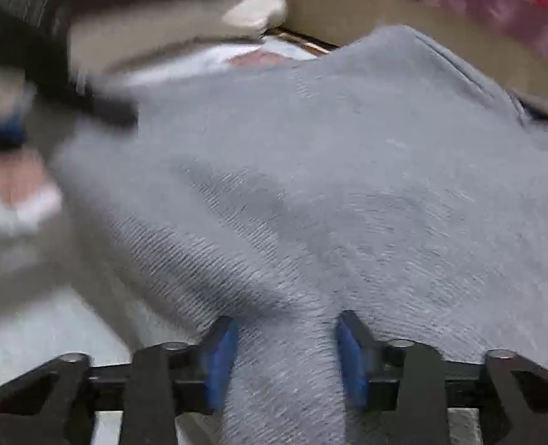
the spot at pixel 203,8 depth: 44 centimeters.
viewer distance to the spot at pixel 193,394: 9 centimeters.
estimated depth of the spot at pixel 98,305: 22 centimeters.
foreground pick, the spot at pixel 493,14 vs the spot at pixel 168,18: The spot at pixel 493,14.
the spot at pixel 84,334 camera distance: 21 centimeters.
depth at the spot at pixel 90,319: 22 centimeters.
